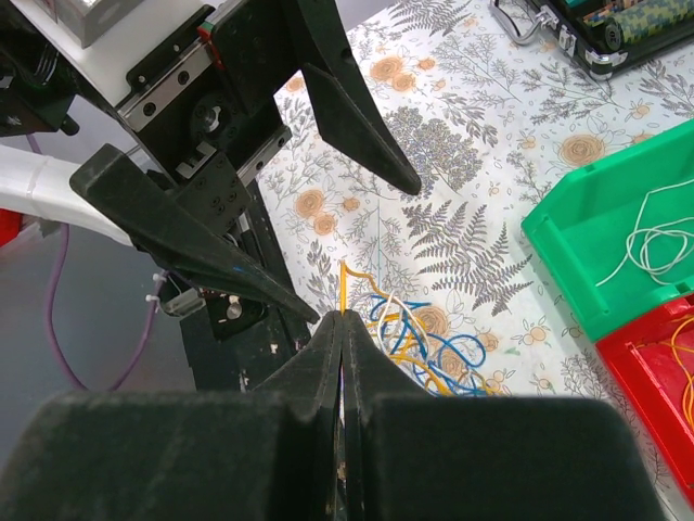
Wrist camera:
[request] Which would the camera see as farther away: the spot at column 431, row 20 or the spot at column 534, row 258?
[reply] spot at column 431, row 20
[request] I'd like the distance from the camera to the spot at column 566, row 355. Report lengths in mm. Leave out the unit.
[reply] 360
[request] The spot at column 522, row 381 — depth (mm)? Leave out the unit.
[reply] 363
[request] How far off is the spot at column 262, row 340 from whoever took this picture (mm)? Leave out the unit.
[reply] 476
